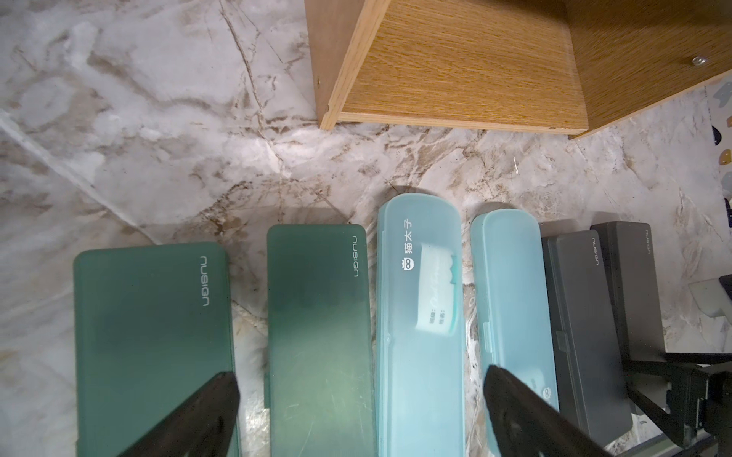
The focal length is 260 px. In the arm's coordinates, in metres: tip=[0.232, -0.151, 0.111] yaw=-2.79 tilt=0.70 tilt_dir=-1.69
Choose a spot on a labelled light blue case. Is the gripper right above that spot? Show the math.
Labelled light blue case: pixel (512, 302)
Spot straight below the gripper: (319, 337)
Offset right in the picture ≈ 0.180 m
Offset up in the picture ≈ 0.015 m
Picture right, in the arm's axes = (cos(yaw), sin(yaw)) = (cos(-2.79), sin(-2.79)) = (-0.939, -0.344)
Picture up, in the arm's axes = (-sin(yaw), cos(yaw)) = (0.344, -0.939)
Move = offset right * picture right + offset up * picture up = 0.180 * (-0.939, -0.344) + 0.015 * (0.344, -0.939) = (-0.164, -0.076) m
New position = tip + move = (0.232, -0.151) + (-0.164, -0.076) = (0.068, -0.227) m
Distance to move = sqrt((-0.164)^2 + (-0.076)^2) = 0.181 m
Lined up (within 0.02 m)? 0.181 >= 0.02, so no
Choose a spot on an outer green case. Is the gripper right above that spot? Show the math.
Outer green case: pixel (321, 375)
Spot straight below the gripper: (319, 337)
Offset right in the picture ≈ 0.002 m
Offset up in the picture ≈ -0.022 m
Picture right, in the arm's axes = (cos(yaw), sin(yaw)) = (cos(-2.79), sin(-2.79)) = (-0.939, -0.344)
Picture up, in the arm's axes = (-sin(yaw), cos(yaw)) = (0.344, -0.939)
Move = offset right * picture right + offset up * picture up = 0.002 * (-0.939, -0.344) + (-0.022) * (0.344, -0.939) = (-0.009, 0.020) m
New position = tip + move = (0.232, -0.151) + (-0.009, 0.020) = (0.223, -0.131) m
Distance to move = sqrt((-0.009)^2 + 0.020^2) = 0.022 m
Lined up (within 0.02 m)? 0.022 >= 0.02, so no
